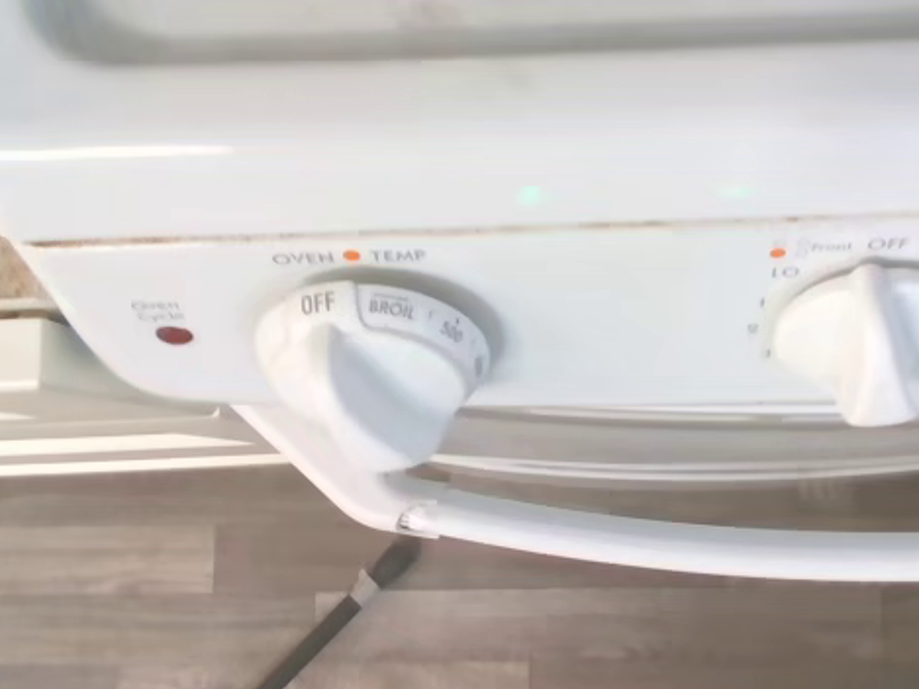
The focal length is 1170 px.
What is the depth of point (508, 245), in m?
0.308
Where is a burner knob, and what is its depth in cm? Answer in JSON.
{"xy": [874, 339], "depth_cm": 30.3}
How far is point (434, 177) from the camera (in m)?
0.282
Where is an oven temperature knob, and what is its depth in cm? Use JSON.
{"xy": [375, 359], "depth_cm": 32.3}
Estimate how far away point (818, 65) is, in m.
0.269
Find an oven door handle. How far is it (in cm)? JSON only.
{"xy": [743, 539], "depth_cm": 39.9}
